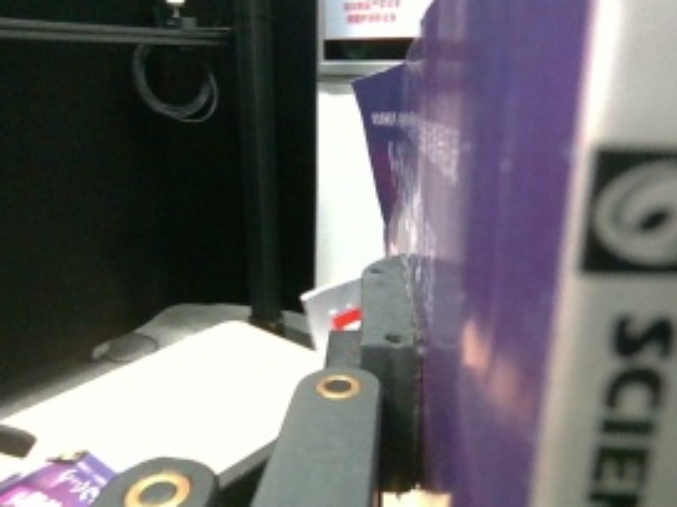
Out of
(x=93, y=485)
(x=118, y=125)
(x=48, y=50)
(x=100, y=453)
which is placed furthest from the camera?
(x=118, y=125)

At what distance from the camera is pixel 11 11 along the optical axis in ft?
4.351

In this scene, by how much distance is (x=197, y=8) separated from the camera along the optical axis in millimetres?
1593

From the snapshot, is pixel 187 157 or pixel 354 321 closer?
pixel 354 321

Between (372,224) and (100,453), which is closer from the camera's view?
(100,453)

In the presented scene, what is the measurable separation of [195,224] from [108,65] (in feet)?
1.815

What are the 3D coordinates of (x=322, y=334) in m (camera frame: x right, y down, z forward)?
(-0.007, 0.040, 0.271)

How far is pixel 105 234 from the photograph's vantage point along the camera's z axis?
1.683m

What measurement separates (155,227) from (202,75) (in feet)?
1.655

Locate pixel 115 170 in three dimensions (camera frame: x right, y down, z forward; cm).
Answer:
(-64.8, -24.4, 164.4)

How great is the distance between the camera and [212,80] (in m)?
1.696

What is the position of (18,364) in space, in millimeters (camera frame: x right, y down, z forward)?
(-900, 315, 1590)

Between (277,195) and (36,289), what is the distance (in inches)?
29.22

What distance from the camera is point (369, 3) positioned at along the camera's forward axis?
169.8cm

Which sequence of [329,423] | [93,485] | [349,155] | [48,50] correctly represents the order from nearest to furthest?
[329,423] → [93,485] → [48,50] → [349,155]

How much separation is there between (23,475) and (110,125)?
1282mm

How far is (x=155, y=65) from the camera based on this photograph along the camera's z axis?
1.637 m

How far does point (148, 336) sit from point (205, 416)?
57.56 inches

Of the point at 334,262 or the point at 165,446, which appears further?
the point at 334,262

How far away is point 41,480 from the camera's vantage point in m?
0.488

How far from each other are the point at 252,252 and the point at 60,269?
0.560m

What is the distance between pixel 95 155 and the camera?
1.583 m

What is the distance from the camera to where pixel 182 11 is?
156.6 cm
